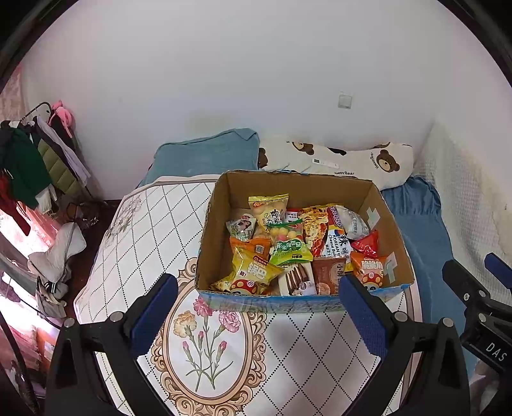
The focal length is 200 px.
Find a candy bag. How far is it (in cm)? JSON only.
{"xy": [290, 249], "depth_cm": 32.7}
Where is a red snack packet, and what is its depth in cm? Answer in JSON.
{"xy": [367, 246], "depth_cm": 34.5}
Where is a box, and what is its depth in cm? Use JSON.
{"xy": [360, 195], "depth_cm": 41.6}
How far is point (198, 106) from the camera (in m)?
1.027
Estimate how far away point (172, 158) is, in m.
1.144
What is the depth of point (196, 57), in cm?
78.4
